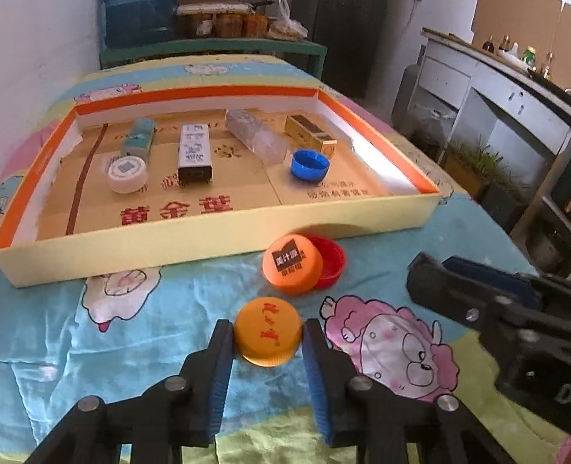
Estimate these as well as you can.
the cartoon-printed cloth seen at [158, 315] z distance from camera: 12.8 cm
the teal patterned slim box seen at [139, 137] minus the upturned red plastic lid seen at [332, 255] depth: 5.3 cm
direct distance the white round cap seen at [125, 174]–the gold rectangular box seen at [310, 134]: 16.2 cm
the upturned red plastic lid seen at [332, 255] to the black label seen at [287, 256] straight line: 3.1 cm
real distance the flat round yellow-orange plastic cap seen at [267, 338] to the blue bottle cap seen at [310, 165]: 16.2 cm
the flat round yellow-orange plastic cap seen at [267, 338] camera depth: 11.5 cm
nearest to cam (the gold rectangular box seen at [310, 134]|the white round cap seen at [125, 174]): The white round cap
